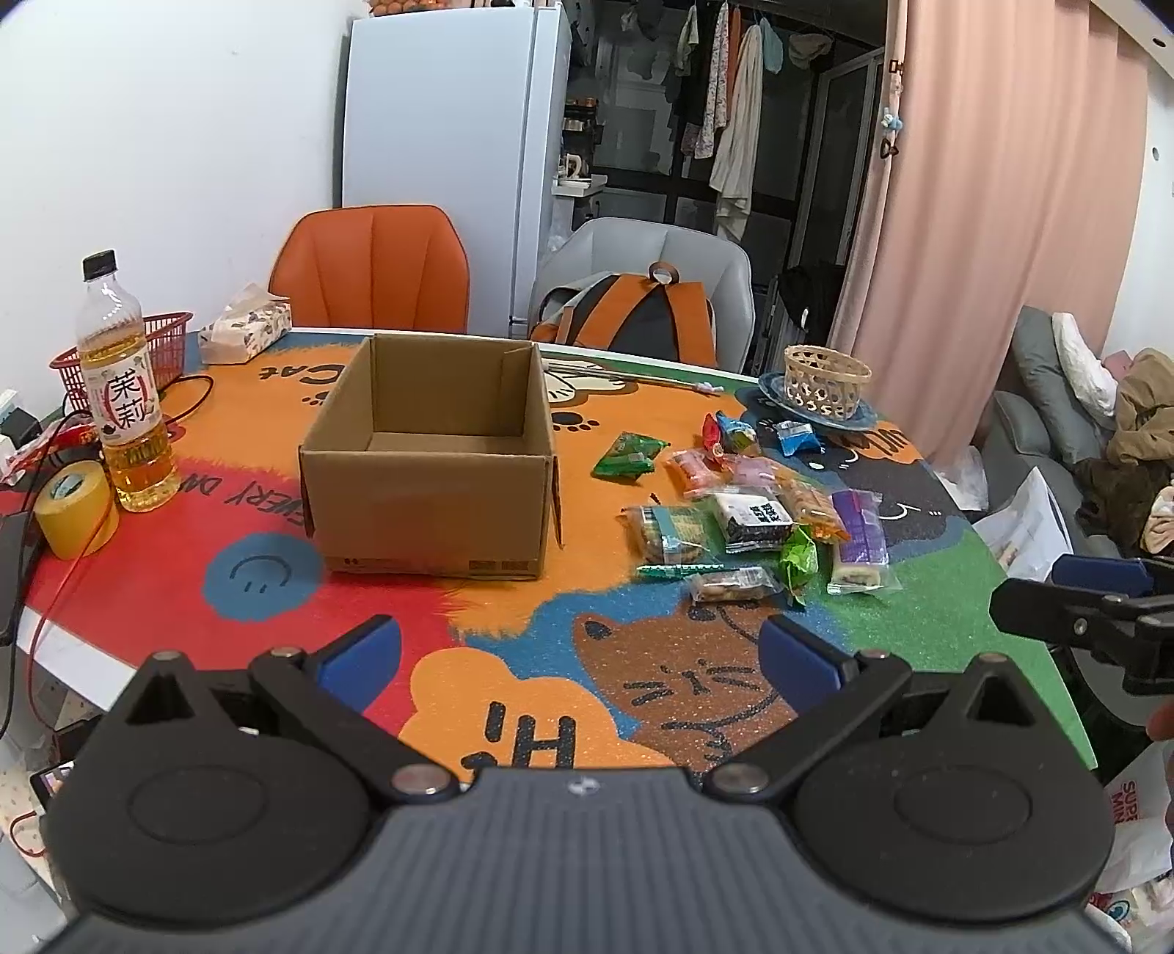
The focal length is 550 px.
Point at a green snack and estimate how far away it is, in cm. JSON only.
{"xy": [629, 455], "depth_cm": 47.5}
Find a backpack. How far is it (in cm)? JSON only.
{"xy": [642, 316], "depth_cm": 99.4}
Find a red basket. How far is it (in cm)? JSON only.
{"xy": [165, 329], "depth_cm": 51.8}
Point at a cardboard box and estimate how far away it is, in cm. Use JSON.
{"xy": [425, 455], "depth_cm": 30.3}
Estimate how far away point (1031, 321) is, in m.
1.567
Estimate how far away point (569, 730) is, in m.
0.275
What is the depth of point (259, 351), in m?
0.663
